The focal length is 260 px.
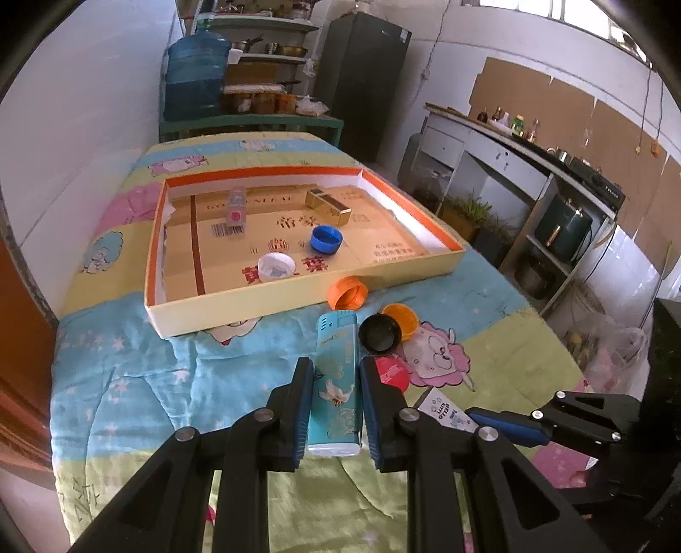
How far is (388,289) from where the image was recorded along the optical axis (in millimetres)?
232

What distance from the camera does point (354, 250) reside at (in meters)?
0.263

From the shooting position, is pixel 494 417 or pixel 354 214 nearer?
pixel 494 417

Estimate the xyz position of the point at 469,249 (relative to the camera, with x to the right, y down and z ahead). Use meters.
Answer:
(0.191, -0.068, 0.338)

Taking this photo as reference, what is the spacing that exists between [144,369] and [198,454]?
4.22 inches

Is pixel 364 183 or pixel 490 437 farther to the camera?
pixel 364 183

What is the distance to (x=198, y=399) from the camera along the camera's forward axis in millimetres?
129

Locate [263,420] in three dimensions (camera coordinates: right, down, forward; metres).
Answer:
(-0.024, 0.040, 0.076)

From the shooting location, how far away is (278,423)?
77 millimetres

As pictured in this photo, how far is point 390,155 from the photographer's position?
2.173m

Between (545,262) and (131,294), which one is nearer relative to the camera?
(131,294)

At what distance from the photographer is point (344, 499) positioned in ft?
0.358

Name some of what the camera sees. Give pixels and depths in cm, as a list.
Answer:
- blue cap (327,239): 25.8 cm
- shallow cardboard tray (298,294): 18.3 cm
- black cap (380,333): 17.8 cm
- bed (128,383): 12.0 cm
- teal lighter (336,383): 11.5 cm
- white cap (277,266): 21.7 cm

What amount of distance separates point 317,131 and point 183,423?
2.357 m

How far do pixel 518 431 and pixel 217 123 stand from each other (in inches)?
45.71

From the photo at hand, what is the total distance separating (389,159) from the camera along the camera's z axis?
219.5 cm

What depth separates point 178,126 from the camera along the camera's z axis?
701 millimetres

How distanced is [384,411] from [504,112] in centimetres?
196.6
